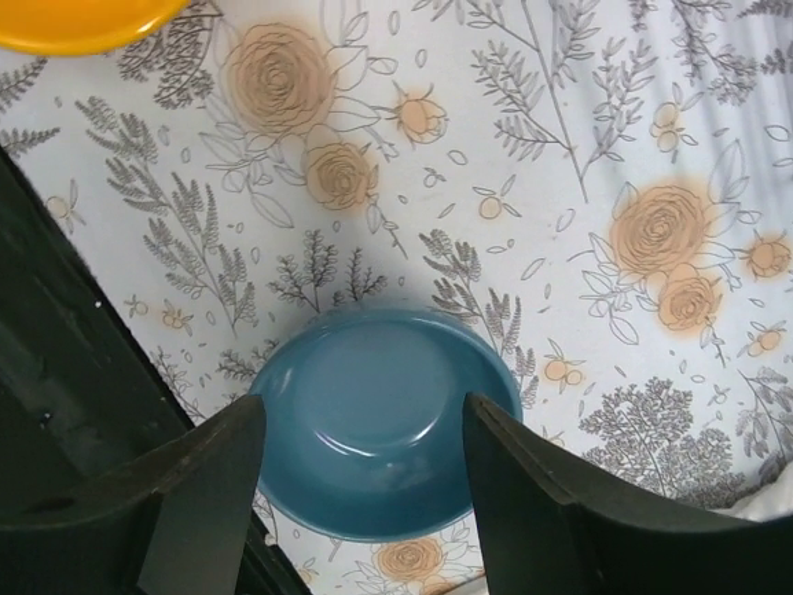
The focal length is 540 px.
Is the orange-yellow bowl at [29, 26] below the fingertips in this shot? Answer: no
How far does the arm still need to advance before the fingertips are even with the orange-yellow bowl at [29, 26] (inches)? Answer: approximately 2.9 inches
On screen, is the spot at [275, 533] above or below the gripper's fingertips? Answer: below
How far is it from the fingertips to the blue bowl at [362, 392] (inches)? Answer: approximately 4.3 inches
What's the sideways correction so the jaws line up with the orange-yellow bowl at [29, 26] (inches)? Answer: left: 3.5 inches
